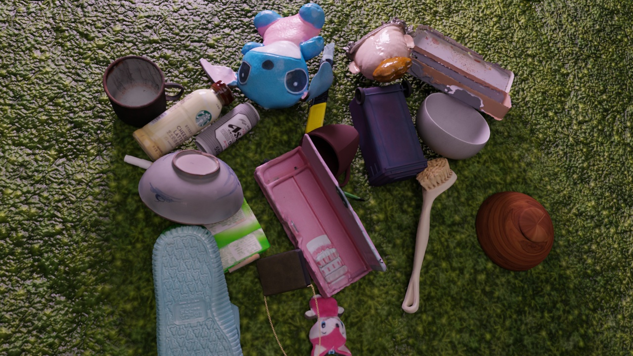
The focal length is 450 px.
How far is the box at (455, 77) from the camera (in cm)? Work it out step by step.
Edges: (411, 51), (511, 105)
True size ≈ 21.8 cm
Size in the image = √((511 - 411)² + (105 - 51)²) = 114 px
Depth = focal length · true size / size in the image = 450 · 21.8 / 114 = 86.1 cm
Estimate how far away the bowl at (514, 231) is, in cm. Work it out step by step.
Edges: (514, 191), (514, 270)
True size ≈ 14.0 cm
Size in the image = 270 - 191 = 79 px
Depth = focal length · true size / size in the image = 450 · 14.0 / 79 = 79.7 cm
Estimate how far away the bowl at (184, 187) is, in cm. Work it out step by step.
Edges: (137, 188), (242, 189)
True size ≈ 15.1 cm
Size in the image = √((242 - 137)² + (189 - 188)²) = 105 px
Depth = focal length · true size / size in the image = 450 · 15.1 / 105 = 64.7 cm
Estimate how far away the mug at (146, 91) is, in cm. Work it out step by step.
Edges: (114, 60), (161, 113)
True size ≈ 10.9 cm
Size in the image = √((161 - 114)² + (113 - 60)²) = 71 px
Depth = focal length · true size / size in the image = 450 · 10.9 / 71 = 69.1 cm
